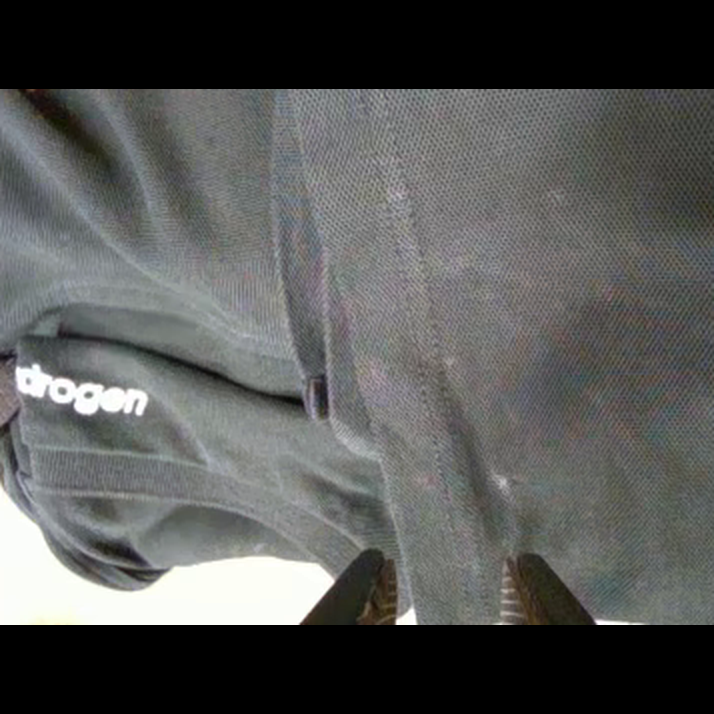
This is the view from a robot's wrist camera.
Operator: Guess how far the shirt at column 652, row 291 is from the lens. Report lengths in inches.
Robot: 5.4
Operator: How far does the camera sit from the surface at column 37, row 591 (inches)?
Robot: 15.3
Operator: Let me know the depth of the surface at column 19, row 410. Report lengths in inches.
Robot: 9.7
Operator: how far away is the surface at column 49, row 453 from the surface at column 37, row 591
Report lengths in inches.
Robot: 7.6
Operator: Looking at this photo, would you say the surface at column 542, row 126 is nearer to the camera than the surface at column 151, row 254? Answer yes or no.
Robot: yes
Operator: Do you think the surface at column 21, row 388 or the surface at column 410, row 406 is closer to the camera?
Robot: surface at column 410, row 406
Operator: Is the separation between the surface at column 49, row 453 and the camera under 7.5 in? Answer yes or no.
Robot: no
